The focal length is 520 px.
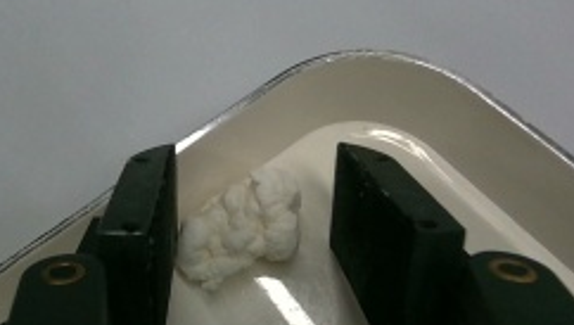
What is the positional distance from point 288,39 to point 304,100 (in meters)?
0.032

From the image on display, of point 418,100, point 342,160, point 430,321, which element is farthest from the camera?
point 418,100

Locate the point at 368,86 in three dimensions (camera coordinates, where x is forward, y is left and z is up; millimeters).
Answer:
(121, -18, 17)

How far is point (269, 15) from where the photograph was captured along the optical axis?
0.148 m

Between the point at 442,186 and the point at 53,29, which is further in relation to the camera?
the point at 53,29

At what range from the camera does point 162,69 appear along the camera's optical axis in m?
0.137

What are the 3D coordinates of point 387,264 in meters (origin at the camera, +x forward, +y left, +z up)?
(0.072, -0.013, -0.014)

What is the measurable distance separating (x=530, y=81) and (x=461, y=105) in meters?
0.035

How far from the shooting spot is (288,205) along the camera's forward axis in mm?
106

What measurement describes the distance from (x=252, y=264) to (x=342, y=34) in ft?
0.230

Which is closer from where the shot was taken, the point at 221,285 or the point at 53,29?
the point at 221,285

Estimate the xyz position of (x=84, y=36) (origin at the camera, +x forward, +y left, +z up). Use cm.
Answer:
(14.2, 5.9, 3.7)

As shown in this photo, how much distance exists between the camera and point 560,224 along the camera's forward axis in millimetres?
111

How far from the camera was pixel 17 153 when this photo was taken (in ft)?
0.406

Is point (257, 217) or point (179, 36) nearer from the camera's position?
point (257, 217)

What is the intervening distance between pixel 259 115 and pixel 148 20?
0.184 feet

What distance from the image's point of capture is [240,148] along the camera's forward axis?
10.8 cm

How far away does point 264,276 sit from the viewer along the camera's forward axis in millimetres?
110

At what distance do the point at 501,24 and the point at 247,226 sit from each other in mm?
94

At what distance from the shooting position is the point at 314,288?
0.110 m

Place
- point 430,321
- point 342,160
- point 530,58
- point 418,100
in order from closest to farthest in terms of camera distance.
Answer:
1. point 430,321
2. point 342,160
3. point 418,100
4. point 530,58

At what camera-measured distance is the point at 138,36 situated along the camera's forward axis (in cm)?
14.3

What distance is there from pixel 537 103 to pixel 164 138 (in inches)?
3.63
